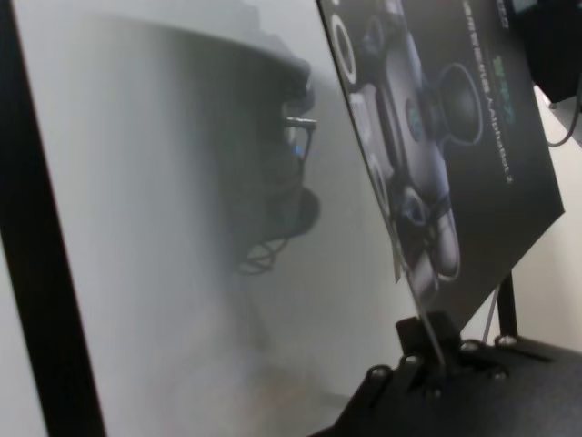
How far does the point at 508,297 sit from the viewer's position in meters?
1.413

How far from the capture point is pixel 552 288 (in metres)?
1.459

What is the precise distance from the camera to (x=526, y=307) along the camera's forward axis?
1.486m
